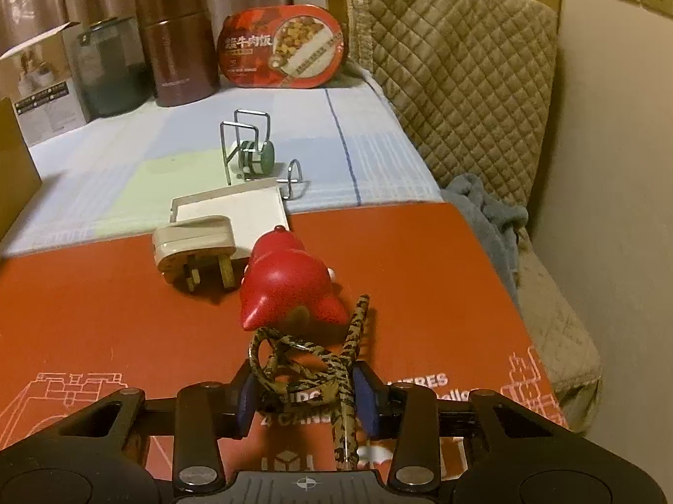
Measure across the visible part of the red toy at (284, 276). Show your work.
Real size ≈ 4.4 cm
Opposite edges: (243, 279), (329, 274)
Apparent size = √((329 - 243)² + (279 - 274)²) = 86 px
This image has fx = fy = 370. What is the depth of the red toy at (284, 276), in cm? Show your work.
Depth = focal length · real size / apparent size = 370 · 4.4 / 86 = 18.9 cm
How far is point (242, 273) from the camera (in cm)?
23.9
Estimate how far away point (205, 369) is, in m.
0.191
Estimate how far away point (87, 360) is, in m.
0.198
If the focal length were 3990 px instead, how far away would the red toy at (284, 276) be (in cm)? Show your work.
Depth = focal length · real size / apparent size = 3990 · 4.4 / 86 = 204.1 cm
